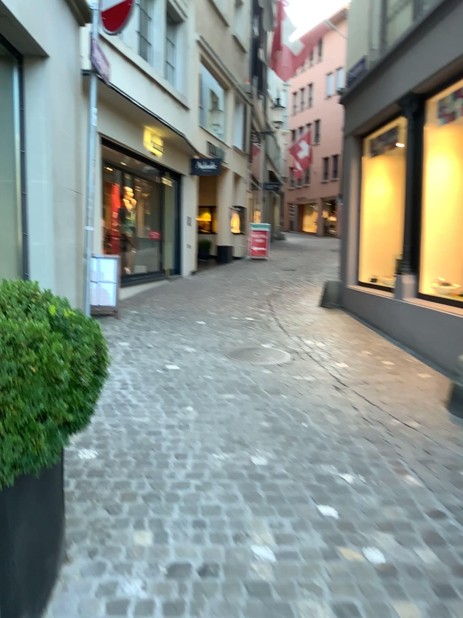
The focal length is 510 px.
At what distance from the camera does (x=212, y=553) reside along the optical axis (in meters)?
2.11

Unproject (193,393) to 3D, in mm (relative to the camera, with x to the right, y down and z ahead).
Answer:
(-301, 730, 4102)

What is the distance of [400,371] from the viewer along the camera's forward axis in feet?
16.2

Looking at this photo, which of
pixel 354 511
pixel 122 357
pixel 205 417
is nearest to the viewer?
pixel 354 511

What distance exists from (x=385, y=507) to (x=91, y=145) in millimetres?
3477

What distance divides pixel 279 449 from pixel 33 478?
183 cm

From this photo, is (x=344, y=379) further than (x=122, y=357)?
No

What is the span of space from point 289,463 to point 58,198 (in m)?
2.59

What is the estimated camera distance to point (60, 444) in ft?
4.79

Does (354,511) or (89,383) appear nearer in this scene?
(89,383)

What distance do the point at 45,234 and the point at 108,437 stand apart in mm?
1642

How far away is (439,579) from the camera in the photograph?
201 cm

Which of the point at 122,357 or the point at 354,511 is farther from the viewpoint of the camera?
the point at 122,357

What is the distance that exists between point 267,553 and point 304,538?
0.67 ft

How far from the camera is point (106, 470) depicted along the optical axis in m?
2.79

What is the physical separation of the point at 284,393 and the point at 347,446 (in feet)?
3.42

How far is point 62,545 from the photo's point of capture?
1911mm

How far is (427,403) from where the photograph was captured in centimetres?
408

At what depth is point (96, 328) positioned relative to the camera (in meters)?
1.66

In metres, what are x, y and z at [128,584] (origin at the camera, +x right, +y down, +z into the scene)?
(-0.38, 1.05, 1.91)

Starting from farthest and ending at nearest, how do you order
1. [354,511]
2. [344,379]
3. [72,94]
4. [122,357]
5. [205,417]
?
[122,357] → [344,379] → [72,94] → [205,417] → [354,511]

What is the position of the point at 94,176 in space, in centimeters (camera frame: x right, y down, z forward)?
(-117, -108, 438)

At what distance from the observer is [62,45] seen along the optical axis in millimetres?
3771
